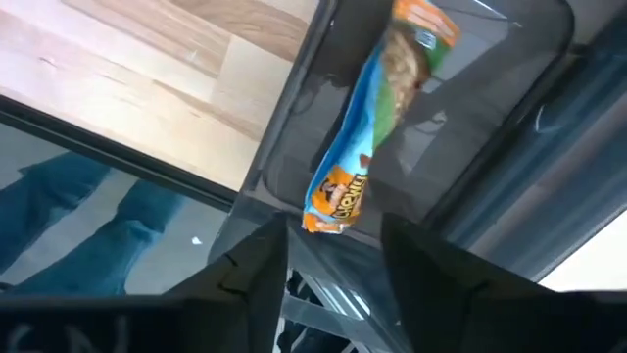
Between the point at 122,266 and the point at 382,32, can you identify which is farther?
the point at 122,266

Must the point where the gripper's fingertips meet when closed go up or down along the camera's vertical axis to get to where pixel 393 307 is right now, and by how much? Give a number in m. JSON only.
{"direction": "down", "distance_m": 0.061}

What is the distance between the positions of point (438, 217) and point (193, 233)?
1145mm

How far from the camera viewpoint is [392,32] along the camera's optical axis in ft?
0.469

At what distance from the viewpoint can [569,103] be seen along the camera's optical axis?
16.2cm

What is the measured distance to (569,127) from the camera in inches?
6.45

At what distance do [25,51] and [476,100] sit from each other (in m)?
0.261

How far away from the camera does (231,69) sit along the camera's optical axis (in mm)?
181

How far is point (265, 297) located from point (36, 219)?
82.4 cm

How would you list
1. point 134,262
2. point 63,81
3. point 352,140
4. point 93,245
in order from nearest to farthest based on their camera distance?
point 352,140, point 63,81, point 93,245, point 134,262

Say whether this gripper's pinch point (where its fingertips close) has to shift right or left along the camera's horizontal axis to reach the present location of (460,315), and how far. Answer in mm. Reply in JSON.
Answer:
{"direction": "right", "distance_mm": 19}

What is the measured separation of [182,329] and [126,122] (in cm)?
20.2

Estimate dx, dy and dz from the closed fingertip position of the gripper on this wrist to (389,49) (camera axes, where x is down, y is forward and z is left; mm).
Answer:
(-75, 36, -25)

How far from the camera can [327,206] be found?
17.6cm

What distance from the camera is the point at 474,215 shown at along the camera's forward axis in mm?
199

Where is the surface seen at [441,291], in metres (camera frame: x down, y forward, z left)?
(0.026, 0.069, -0.028)

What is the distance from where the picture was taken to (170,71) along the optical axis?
7.22 inches

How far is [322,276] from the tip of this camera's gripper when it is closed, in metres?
0.087

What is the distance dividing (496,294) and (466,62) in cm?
14.9

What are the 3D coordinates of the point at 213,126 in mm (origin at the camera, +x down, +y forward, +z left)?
(-30, 200, 62)

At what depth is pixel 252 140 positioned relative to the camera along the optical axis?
203 millimetres

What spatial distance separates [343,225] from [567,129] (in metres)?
0.128

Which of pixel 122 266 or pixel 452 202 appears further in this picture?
pixel 122 266

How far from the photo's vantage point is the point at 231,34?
17.1 cm

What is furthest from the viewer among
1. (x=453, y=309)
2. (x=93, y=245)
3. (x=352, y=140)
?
(x=93, y=245)

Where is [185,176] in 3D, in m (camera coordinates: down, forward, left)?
(0.002, 0.220, 0.087)

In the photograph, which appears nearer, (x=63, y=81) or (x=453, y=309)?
(x=453, y=309)
